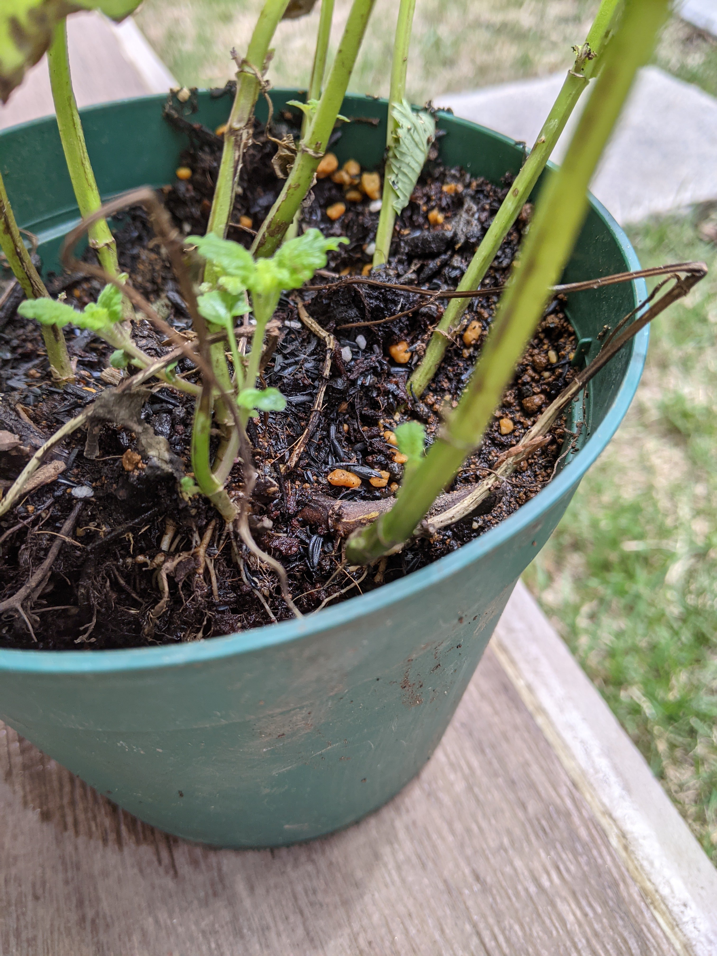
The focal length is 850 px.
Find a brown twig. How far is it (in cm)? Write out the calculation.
Pixel: (501, 288)
Opposite edges: (306, 291), (702, 268)
Span in pixels = √((702 - 306)² + (291 - 268)²) = 397 px
Actual span ≈ 11.6 cm
Depth = focal length · actual span / span in pixels = 850 · 11.6 / 397 = 24.8 cm
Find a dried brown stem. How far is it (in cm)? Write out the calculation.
Pixel: (514, 454)
Opposite edges: (342, 534), (706, 271)
Span in pixels = √((706 - 342)² + (534 - 271)²) = 449 px
Actual span ≈ 13.3 cm
Depth = focal length · actual span / span in pixels = 850 · 13.3 / 449 = 25.2 cm
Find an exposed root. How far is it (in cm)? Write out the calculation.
Pixel: (266, 560)
Opposite edges: (239, 513), (302, 617)
Span in pixels = √((302 - 239)² + (617 - 513)²) = 122 px
Actual span ≈ 3.0 cm
Depth = focal length · actual span / span in pixels = 850 · 3.0 / 122 = 20.9 cm
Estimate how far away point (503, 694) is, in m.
0.358
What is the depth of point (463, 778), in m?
0.333
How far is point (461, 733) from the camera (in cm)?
34.6
